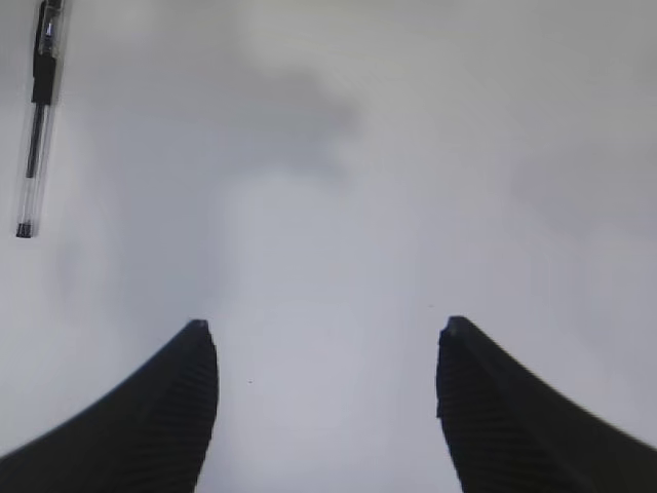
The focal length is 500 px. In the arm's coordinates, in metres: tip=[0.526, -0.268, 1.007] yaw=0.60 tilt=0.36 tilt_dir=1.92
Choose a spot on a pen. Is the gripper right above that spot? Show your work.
Pen: at (39, 113)
Where the gripper would land: (289, 239)
Offset right in the picture: about -0.153 m
Offset up in the picture: about 0.081 m
Picture right, in the arm's axes = (cos(yaw), sin(yaw)) = (cos(0.60), sin(0.60)) = (0.825, 0.565)
Picture up, in the arm's axes = (-sin(yaw), cos(yaw)) = (-0.565, 0.825)
Move = offset right * picture right + offset up * picture up = -0.153 * (0.825, 0.565) + 0.081 * (-0.565, 0.825) = (-0.172, -0.020) m
New position = tip + move = (0.526, -0.268) + (-0.172, -0.020) = (0.354, -0.288) m
Length of the move = sqrt((-0.172)^2 + (-0.020)^2) = 0.173 m
Lined up (within 0.02 m)? 0.173 >= 0.02, so no
